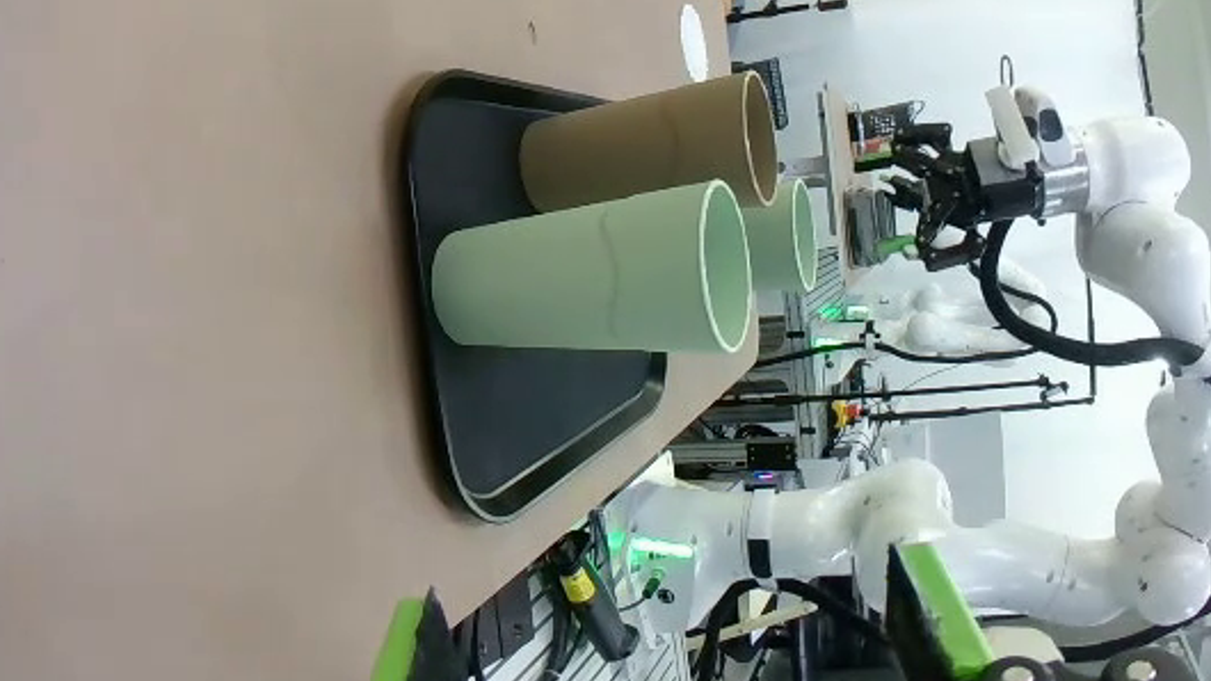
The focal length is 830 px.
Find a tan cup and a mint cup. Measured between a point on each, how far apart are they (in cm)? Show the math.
Tan cup: at (695, 133), depth ≈ 48.6 cm
Mint cup: at (645, 270), depth ≈ 38.4 cm
Offset across the image ≈ 8.5 cm
Depth offset = 48.6 − 38.4 = 10.2 cm
Distance = √(offset across the image² + depth offset²) = √(8.5² + 10.2²) = 13.3 cm
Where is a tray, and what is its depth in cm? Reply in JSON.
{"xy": [519, 414], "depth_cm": 50.9}
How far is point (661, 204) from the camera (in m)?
0.394
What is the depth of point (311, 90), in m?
0.355
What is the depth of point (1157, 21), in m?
3.333
